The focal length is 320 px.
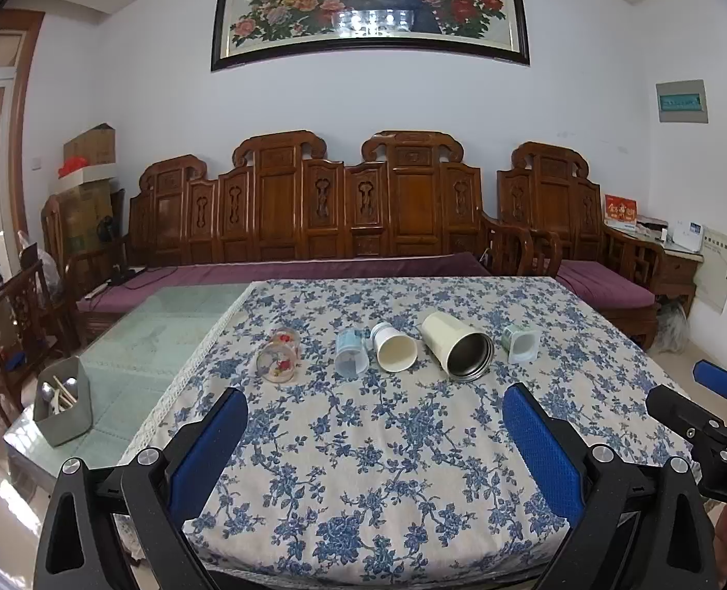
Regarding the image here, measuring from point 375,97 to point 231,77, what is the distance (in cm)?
84.9

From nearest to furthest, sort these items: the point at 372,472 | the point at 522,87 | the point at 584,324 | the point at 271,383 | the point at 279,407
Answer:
the point at 372,472 < the point at 279,407 < the point at 271,383 < the point at 584,324 < the point at 522,87

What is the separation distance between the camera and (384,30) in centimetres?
126.3

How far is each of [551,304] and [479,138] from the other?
113.1 cm

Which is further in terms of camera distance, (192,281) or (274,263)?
(274,263)

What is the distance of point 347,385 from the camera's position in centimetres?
50.6

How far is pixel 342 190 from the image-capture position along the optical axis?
155.0 cm

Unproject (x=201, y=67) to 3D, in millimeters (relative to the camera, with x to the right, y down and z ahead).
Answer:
(-984, -1358, 1346)

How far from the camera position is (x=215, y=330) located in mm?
684

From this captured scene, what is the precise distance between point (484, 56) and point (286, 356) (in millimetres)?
1802

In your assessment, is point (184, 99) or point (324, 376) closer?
point (324, 376)

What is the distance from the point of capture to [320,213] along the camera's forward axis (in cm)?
157.5

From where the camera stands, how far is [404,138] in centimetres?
147.4

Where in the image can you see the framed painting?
(370, 5)

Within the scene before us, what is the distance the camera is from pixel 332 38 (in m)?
1.29

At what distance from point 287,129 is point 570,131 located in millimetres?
1633

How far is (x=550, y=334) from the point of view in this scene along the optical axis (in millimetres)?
614

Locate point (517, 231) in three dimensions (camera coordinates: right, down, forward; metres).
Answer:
(0.567, -0.236, 1.059)
